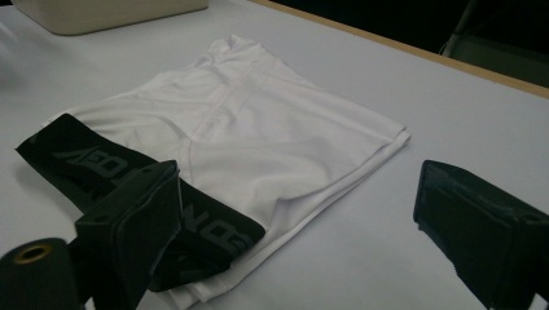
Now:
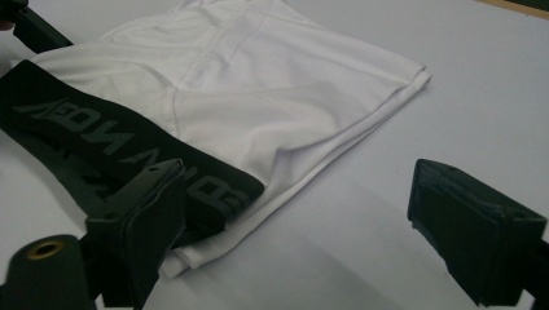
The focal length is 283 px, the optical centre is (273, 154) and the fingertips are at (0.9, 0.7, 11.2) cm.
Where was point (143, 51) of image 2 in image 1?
[162, 105]
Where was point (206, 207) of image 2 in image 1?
[216, 247]
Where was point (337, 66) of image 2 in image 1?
[330, 124]
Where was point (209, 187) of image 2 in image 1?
[219, 231]
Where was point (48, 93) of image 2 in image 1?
[82, 141]
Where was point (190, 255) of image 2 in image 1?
[201, 289]
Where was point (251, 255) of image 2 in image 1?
[253, 291]
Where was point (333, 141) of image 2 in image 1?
[325, 192]
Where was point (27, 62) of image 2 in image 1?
[67, 115]
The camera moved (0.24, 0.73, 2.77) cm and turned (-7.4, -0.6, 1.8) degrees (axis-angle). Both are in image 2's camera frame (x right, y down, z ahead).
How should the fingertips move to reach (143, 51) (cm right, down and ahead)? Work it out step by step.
In image 1: (162, 105)
Lens distortion: small, but there's too little parallax to triangulate reliably
Depth by eye: about 21.9 cm
Right of the camera: about -10.2 cm
Down from the camera: about -8.1 cm
Offset = (right, down, depth) - fingertips = (-10.2, -8.1, 21.9) - (0.9, 0.7, 11.2) = (-11.1, -8.8, 10.7) cm
Would the fingertips close on that exact spot? no
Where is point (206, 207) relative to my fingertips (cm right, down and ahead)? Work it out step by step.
In image 1: (216, 247)
Lens distortion: small
With the camera's turn undone = (216, 247) rotated by (7.4, 0.6, -1.8) degrees = (223, 209)
Disparity in x = 223 - 206 = 17 px
Pixels from centre = 223 - 273 = -50 px
Depth = (focal length * move right - pixels from centre * move ahead) / disparity = (283 * 0.24 - (-50) * 2.77) / 17 = (67.92 - (-138.5)) / 17 = 206.42 / 17 = 12.1 cm
Right of the camera = (x - centre x) * depth / focal length = (206 - 273) * 12.1 / 283 = -2.9 cm
Down from the camera = (y - centre y) * depth / focal length = (207 - 154) * 12.1 / 283 = 2.3 cm
Offset = (right, down, depth) - fingertips = (-2.9, 2.3, 12.1) - (0.9, 0.7, 11.2) = (-3.8, 1.6, 0.9) cm
Would the fingertips close on that exact spot? no
